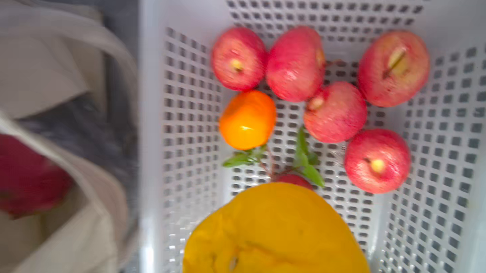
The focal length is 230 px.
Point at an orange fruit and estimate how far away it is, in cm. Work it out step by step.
Location: (249, 117)
Edges: (233, 147), (263, 93)
Size in the image = sqrt((263 - 233)**2 + (147 - 93)**2) = 62 px
True size ~ 5.8 cm
Depth = focal length * true size / size in the image = 230 * 5.8 / 62 = 21.5 cm
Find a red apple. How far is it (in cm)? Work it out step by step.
Location: (394, 64)
Edges: (371, 45), (416, 92)
Size in the image = sqrt((416 - 371)**2 + (92 - 45)**2) = 65 px
True size ~ 5.5 cm
Depth = focal length * true size / size in the image = 230 * 5.5 / 65 = 19.5 cm
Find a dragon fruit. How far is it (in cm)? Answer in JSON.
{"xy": [9, 177], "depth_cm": 24.1}
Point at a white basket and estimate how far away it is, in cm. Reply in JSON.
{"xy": [425, 230], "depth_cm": 20.3}
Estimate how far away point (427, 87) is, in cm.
20.9
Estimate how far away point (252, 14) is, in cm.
20.9
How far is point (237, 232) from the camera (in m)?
0.07
